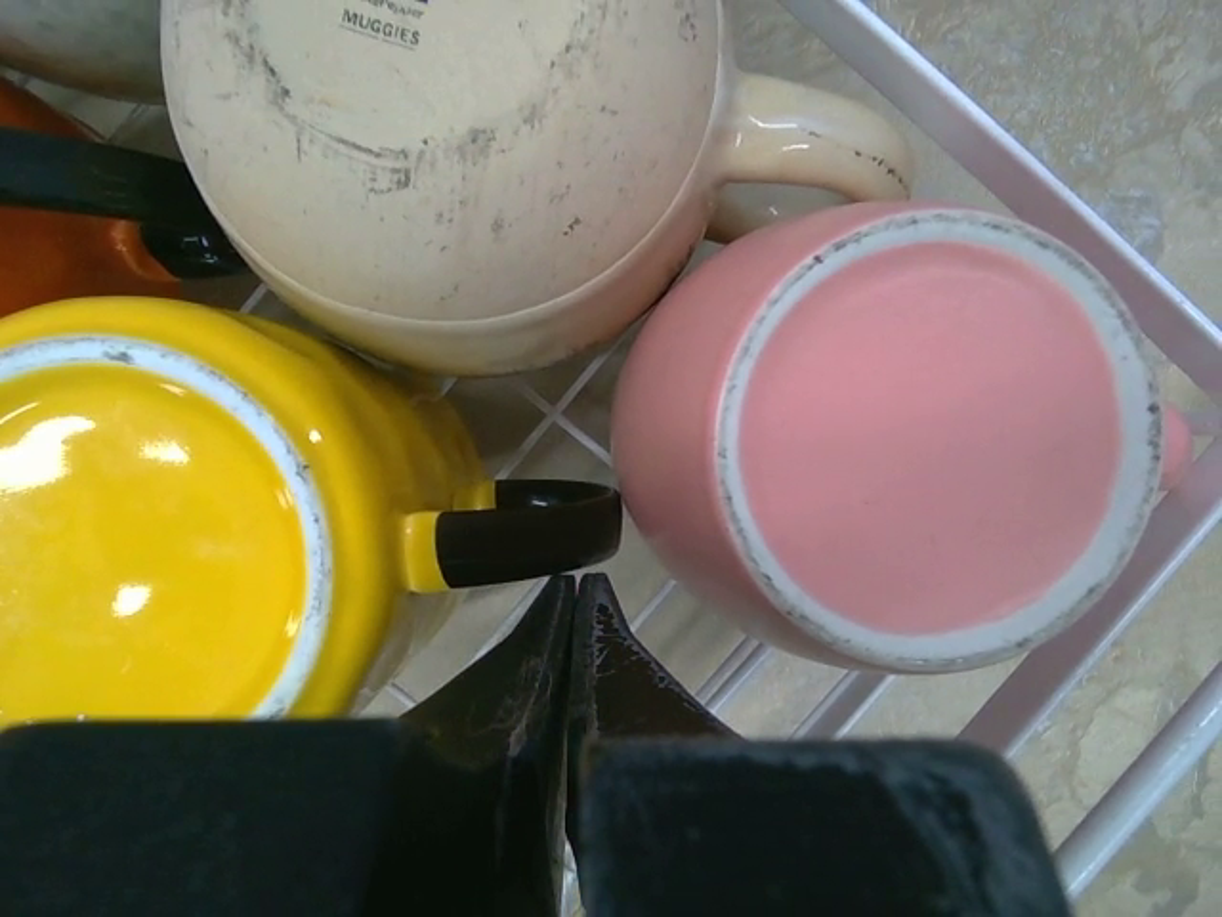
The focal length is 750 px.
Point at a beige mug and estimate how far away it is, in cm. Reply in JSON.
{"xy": [440, 153], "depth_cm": 10.3}
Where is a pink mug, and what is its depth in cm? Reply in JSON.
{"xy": [936, 428], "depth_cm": 9.1}
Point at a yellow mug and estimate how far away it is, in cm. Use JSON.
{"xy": [153, 535], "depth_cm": 11.0}
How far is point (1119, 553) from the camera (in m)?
0.093
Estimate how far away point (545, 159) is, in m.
0.105
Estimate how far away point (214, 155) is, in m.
0.111
